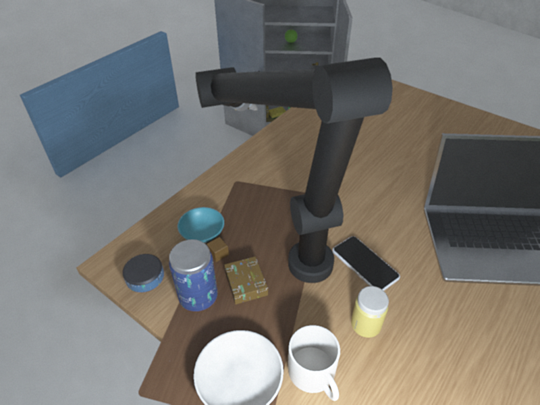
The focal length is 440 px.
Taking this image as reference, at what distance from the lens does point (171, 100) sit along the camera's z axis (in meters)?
2.738

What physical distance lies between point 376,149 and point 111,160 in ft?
5.400

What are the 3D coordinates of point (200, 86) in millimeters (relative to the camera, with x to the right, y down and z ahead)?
(-147, -247, 940)

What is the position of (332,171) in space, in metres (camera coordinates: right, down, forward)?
(0.102, -0.051, 0.719)

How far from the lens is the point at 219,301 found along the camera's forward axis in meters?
0.940

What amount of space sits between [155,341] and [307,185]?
114.5cm

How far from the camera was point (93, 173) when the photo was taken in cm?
236.4

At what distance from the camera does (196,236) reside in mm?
1064

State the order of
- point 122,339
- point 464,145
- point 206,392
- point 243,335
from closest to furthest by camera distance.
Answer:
point 206,392
point 243,335
point 464,145
point 122,339

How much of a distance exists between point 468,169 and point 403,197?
0.585ft

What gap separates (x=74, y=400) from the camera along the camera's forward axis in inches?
59.67

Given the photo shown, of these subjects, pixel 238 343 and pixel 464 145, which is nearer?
pixel 238 343

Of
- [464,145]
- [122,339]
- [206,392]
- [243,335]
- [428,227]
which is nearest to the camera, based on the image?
[206,392]

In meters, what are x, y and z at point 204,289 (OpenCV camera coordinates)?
(-0.129, 0.172, 0.875)

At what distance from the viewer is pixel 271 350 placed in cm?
83.1

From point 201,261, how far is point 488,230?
2.288ft

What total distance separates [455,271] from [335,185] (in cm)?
41.5

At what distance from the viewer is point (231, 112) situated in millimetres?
2585

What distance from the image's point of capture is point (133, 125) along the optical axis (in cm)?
258.1

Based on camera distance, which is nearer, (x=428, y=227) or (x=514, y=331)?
(x=514, y=331)

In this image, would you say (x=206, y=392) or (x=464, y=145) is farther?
(x=464, y=145)

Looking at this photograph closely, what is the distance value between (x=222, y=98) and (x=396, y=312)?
57.6 centimetres

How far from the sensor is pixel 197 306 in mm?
905
